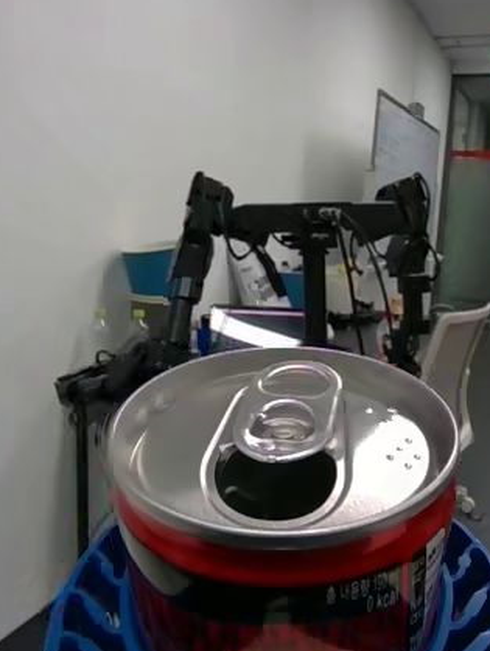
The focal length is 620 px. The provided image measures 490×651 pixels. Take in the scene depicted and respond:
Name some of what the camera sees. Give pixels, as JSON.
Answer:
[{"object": "red can", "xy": [290, 563]}]

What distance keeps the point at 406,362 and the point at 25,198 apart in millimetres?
1118

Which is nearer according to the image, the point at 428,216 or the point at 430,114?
the point at 428,216

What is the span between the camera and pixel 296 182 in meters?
3.040

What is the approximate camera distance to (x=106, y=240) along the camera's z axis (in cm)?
186.1

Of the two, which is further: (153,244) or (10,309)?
(153,244)

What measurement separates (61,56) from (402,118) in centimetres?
238.9

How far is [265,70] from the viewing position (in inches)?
102.56

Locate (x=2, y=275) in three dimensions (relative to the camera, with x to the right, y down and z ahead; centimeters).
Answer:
(-59.9, -12.4, 154.4)

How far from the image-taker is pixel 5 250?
5.046 feet

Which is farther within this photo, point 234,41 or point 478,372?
point 478,372

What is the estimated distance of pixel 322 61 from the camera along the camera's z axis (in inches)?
124.09

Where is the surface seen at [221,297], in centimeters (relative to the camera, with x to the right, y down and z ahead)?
(-9.5, -11.7, 255.8)

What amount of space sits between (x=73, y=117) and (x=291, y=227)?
1130 millimetres

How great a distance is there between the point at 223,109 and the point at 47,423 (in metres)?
1.342

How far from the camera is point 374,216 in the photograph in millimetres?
795

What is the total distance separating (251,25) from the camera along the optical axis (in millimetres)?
2450

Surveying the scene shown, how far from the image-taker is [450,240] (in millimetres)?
6681
